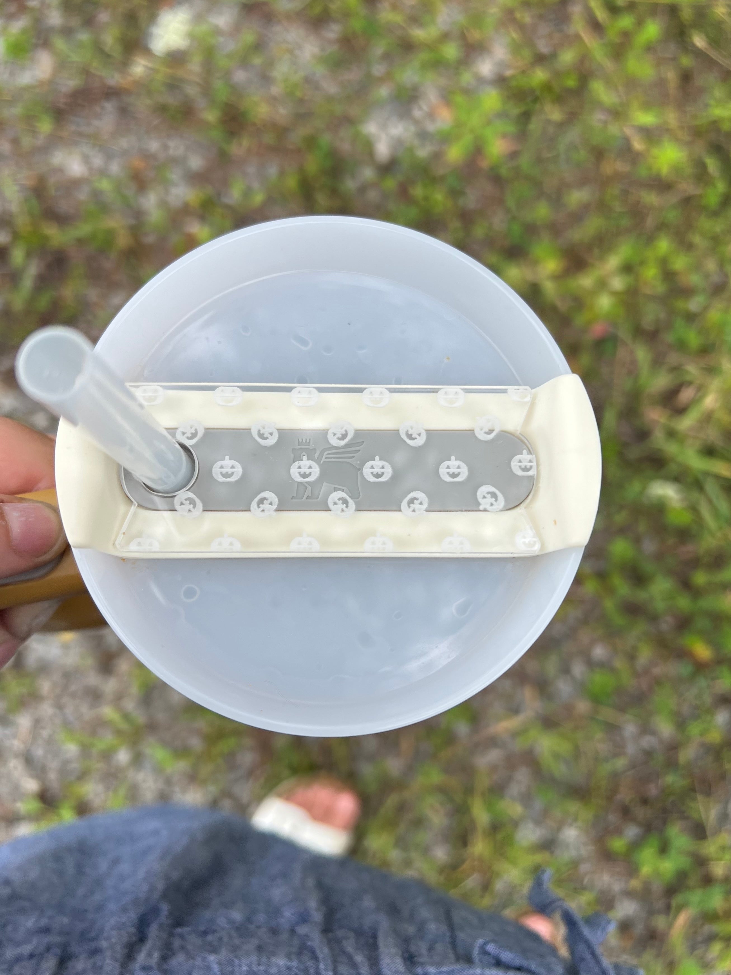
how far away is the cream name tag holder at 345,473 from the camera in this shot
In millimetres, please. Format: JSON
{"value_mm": 166}
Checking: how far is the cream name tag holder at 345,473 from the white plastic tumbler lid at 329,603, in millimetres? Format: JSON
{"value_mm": 26}
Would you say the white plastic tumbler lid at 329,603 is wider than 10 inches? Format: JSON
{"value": false}
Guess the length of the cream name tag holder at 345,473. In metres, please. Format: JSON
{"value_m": 0.099}
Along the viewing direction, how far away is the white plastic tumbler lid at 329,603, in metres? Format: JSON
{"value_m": 0.174}
